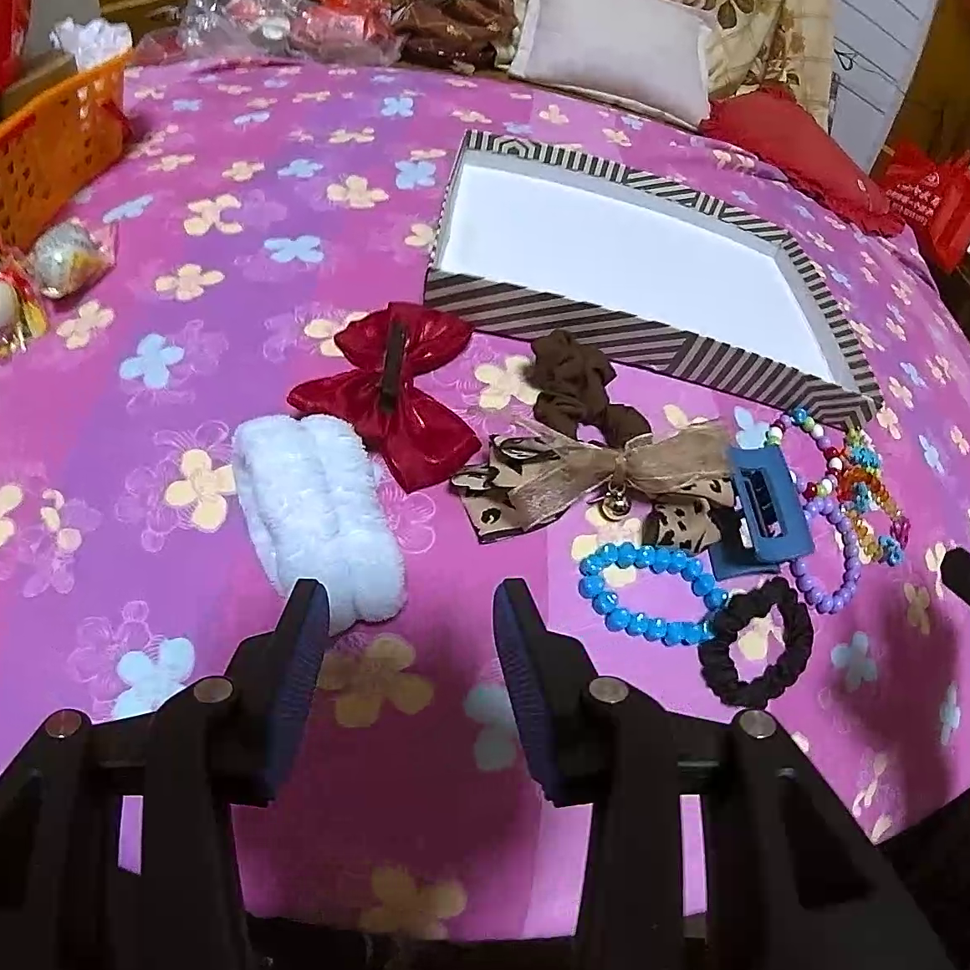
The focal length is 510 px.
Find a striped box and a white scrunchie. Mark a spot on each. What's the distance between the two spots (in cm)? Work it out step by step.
Striped box: pixel (505, 308), depth ≈ 26.1 cm
White scrunchie: pixel (306, 478), depth ≈ 17.4 cm
Offset across the image ≈ 12.2 cm
Depth offset = 26.1 − 17.4 = 8.7 cm
Straight-line distance = √(offset across the image² + depth offset²) = √(12.2² + 8.7²) = 15.0 cm
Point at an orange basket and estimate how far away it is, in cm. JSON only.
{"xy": [64, 128], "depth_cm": 29.9}
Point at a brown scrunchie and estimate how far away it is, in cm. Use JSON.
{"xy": [570, 373], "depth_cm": 23.3}
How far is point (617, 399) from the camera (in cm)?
26.3
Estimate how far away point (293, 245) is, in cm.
31.5
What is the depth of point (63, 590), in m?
0.181
